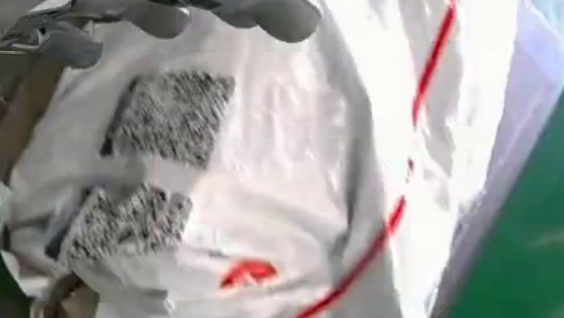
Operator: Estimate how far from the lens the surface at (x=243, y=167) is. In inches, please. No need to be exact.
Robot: 7 inches
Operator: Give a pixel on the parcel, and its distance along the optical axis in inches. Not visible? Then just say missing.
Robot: (x=297, y=208), 8 inches
